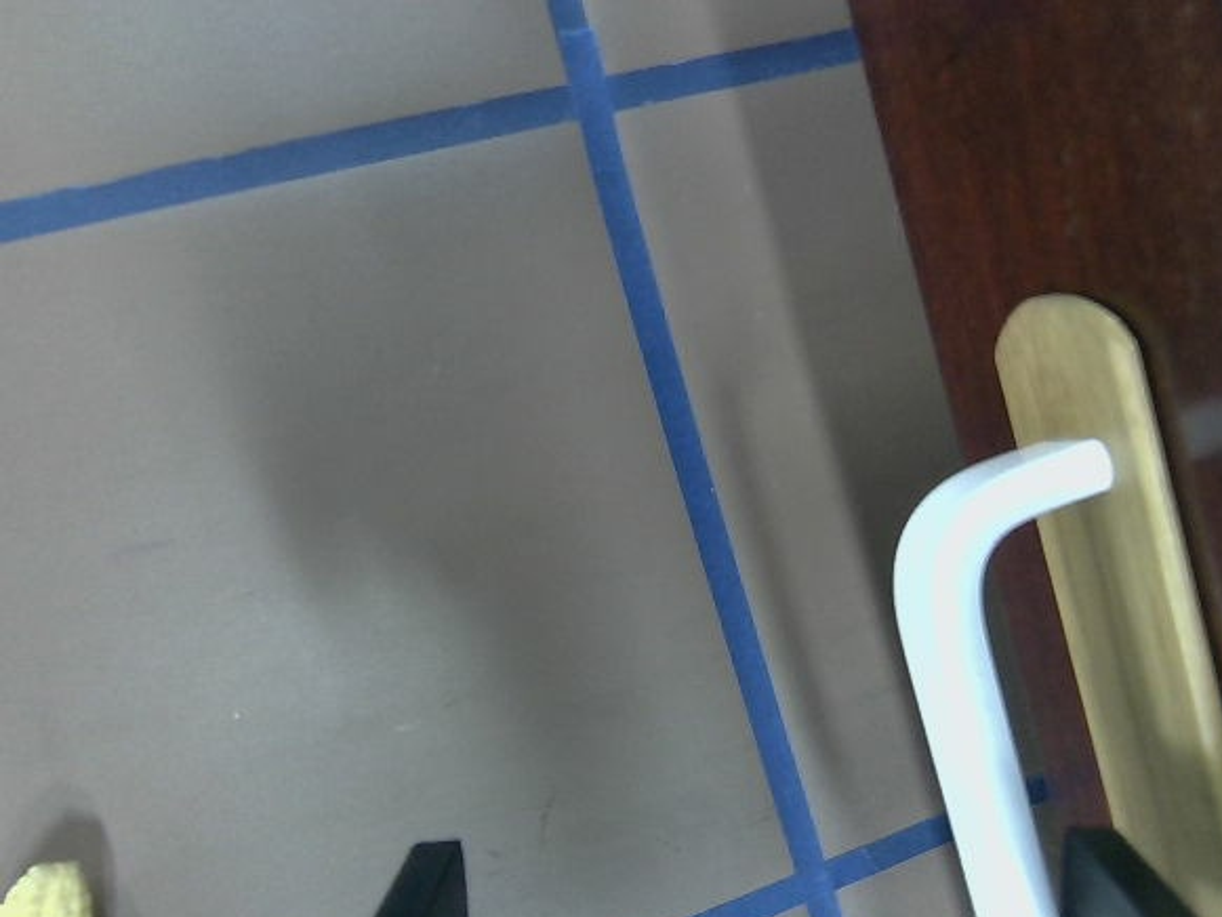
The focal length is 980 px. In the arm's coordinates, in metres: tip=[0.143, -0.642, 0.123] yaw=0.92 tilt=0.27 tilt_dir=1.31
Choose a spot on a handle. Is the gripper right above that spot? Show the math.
Handle: pixel (964, 516)
Where the gripper would land: (620, 707)
Error right in the picture ~ 0.023 m
Error up in the picture ~ 0.056 m
Picture right, in the arm's axes = (cos(yaw), sin(yaw)) = (cos(0.92), sin(0.92)) = (0.606, 0.796)
Picture up, in the arm's axes = (-sin(yaw), cos(yaw)) = (-0.796, 0.606)
Move = error right * picture right + error up * picture up = 0.023 * (0.606, 0.796) + 0.056 * (-0.796, 0.606) = (-0.031, 0.052) m
Target = tip + move = (0.143, -0.642) + (-0.031, 0.052) = (0.112, -0.590) m
Distance to move = sqrt((-0.031)**2 + 0.052**2) = 0.061 m
Lined up (within 0.02 m)? 0.061 >= 0.02, so no
